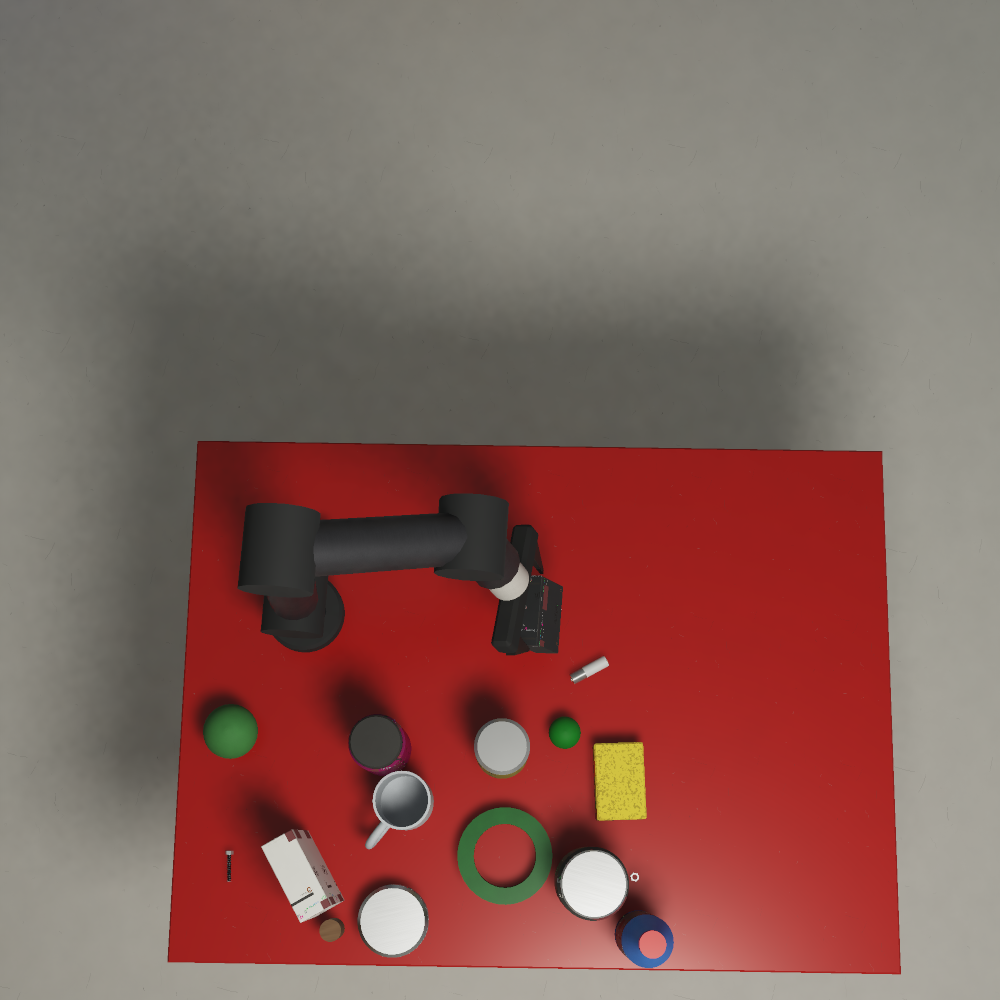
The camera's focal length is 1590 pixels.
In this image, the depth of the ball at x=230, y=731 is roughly 1.92m.
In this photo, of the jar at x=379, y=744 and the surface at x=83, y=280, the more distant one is the surface at x=83, y=280.
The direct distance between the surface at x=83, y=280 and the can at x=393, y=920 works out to 1.50m.
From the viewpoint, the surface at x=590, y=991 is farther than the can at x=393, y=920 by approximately 0.74m.
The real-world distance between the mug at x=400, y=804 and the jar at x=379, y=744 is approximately 0.16m.
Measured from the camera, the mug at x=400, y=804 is 1.96m away.
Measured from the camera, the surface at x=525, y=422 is 2.85m away.
